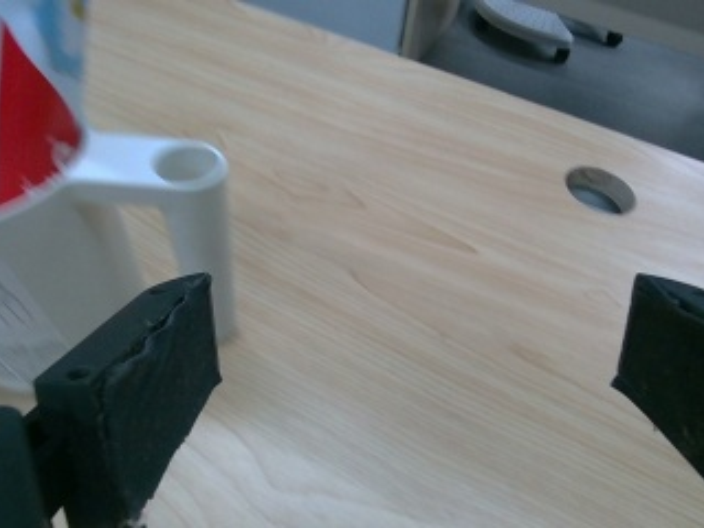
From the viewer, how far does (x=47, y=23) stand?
0.133 meters

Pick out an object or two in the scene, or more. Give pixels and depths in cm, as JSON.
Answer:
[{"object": "handle", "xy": [181, 192], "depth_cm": 14.3}]

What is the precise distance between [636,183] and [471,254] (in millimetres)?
159

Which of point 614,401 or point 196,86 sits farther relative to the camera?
point 196,86

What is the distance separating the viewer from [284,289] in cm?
24.5

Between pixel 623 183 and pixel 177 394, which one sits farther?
pixel 623 183

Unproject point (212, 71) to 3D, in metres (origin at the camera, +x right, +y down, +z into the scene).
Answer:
(-0.107, -0.148, 0.373)

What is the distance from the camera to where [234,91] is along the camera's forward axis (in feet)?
1.175

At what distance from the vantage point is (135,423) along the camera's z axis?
0.221 ft

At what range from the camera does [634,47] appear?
2.005 metres

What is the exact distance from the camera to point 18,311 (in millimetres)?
152

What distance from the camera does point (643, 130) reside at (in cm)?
157.5

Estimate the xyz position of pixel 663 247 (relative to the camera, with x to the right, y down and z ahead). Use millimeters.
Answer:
(198, -10, 293)

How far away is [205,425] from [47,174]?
10.9 cm

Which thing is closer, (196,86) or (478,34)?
(196,86)

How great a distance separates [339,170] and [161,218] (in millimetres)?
111

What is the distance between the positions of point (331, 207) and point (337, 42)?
0.209 meters

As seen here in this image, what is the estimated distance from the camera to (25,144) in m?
0.146
